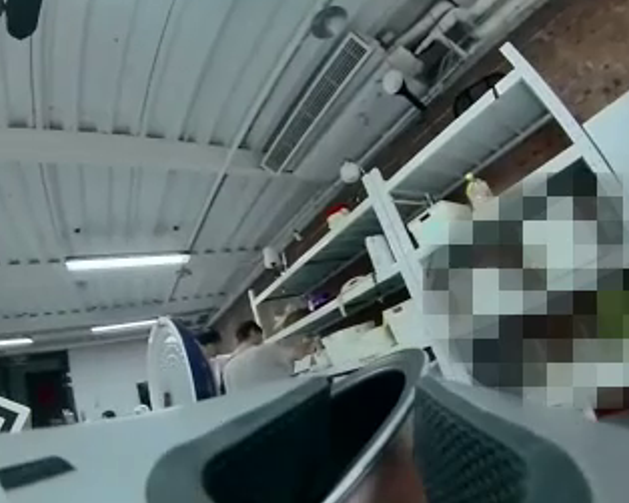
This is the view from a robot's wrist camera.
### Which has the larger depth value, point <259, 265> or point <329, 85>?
point <259, 265>

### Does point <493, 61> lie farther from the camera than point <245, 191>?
no

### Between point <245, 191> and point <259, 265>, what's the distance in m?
1.49 m

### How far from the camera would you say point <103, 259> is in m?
2.65 m

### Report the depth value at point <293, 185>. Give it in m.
3.22 m

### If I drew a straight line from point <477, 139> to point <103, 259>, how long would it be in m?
3.18 m

